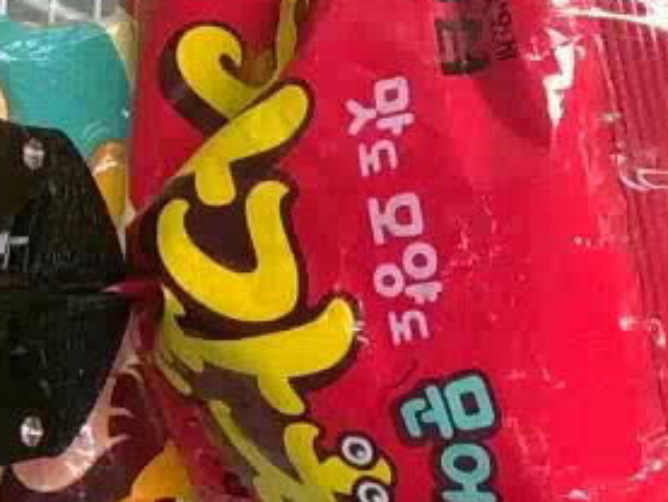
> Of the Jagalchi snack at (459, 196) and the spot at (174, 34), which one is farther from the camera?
the spot at (174, 34)
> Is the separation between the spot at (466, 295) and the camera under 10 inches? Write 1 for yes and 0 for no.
1
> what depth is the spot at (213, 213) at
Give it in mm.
168 millimeters
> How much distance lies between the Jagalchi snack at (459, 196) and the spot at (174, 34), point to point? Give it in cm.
8.2 centimeters
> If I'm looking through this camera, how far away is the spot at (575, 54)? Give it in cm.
13.8 centimeters
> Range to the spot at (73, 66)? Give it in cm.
20.8 centimeters
